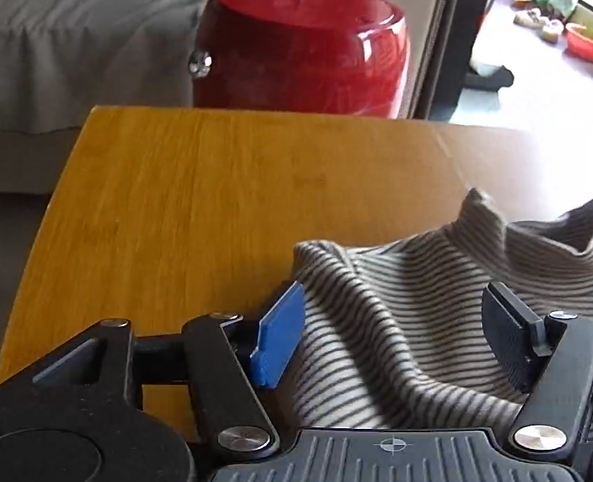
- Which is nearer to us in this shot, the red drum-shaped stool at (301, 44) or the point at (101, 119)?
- the point at (101, 119)
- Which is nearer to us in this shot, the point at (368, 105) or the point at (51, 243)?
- the point at (51, 243)
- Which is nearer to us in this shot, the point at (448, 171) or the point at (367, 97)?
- the point at (448, 171)
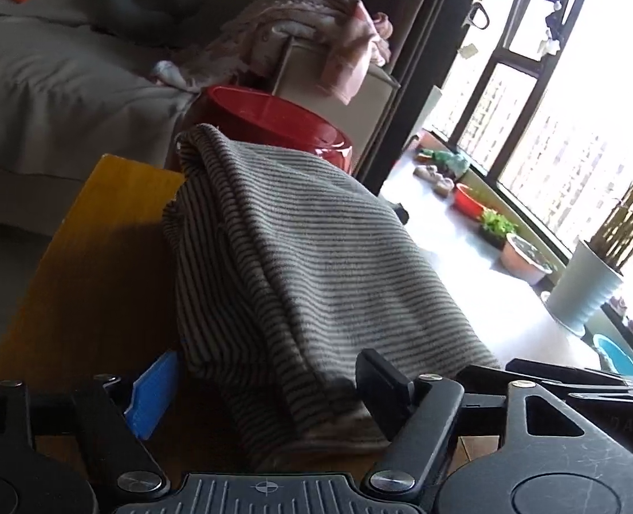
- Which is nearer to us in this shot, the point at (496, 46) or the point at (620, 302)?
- the point at (620, 302)
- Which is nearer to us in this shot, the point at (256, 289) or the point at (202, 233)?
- the point at (256, 289)
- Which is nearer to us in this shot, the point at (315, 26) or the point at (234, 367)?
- the point at (234, 367)
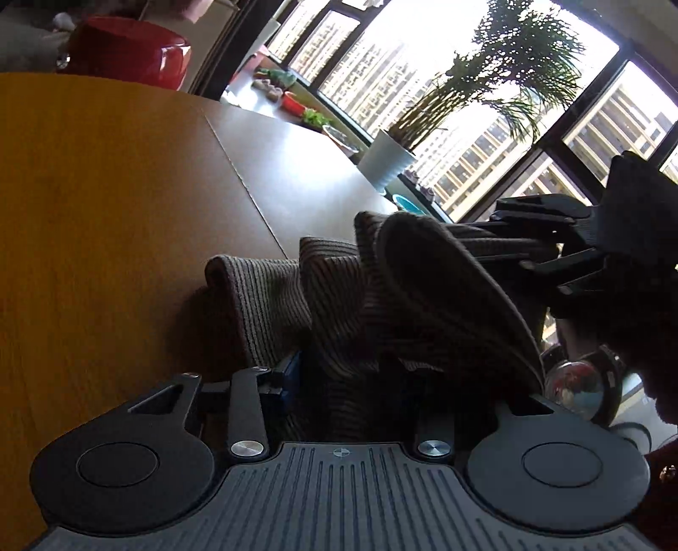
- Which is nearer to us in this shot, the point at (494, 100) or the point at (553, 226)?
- the point at (553, 226)
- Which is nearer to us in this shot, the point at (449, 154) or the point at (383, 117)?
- the point at (449, 154)
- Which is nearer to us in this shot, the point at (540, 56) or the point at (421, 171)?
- the point at (540, 56)
